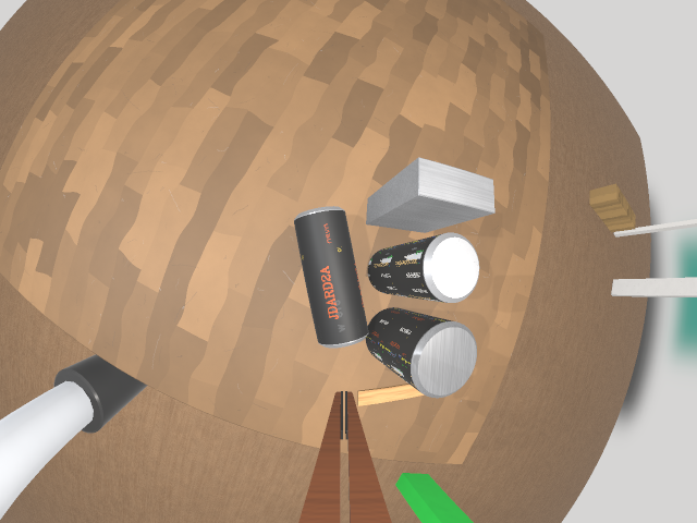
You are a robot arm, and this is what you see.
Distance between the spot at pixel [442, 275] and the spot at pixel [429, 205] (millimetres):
63
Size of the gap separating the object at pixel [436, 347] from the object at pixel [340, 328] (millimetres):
7
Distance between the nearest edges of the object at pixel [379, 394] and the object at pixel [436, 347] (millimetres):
34
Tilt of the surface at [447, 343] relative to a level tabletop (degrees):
0
